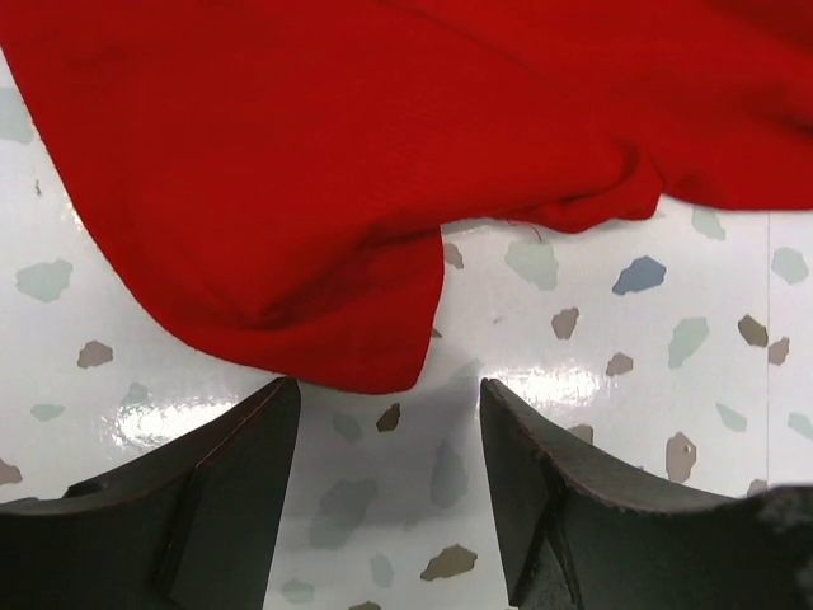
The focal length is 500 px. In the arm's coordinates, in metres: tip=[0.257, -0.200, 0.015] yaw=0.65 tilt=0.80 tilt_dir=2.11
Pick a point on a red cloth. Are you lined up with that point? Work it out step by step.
Red cloth: at (263, 158)
Where the gripper would land, going straight down: (386, 388)
Error right in the picture ≈ -0.035 m
Error up in the picture ≈ 0.068 m
Picture right, in the arm's axes = (cos(yaw), sin(yaw)) = (cos(0.65), sin(0.65)) = (0.796, 0.605)
Picture up, in the arm's axes = (-sin(yaw), cos(yaw)) = (-0.605, 0.796)
Move = error right · picture right + error up · picture up = -0.035 · (0.796, 0.605) + 0.068 · (-0.605, 0.796) = (-0.069, 0.033) m
New position = tip + move = (0.257, -0.200) + (-0.069, 0.033) = (0.188, -0.167) m
Length of the move = √((-0.069)² + 0.033²) = 0.076 m
Lined up (within 0.02 m)? 0.076 ≥ 0.02, so no
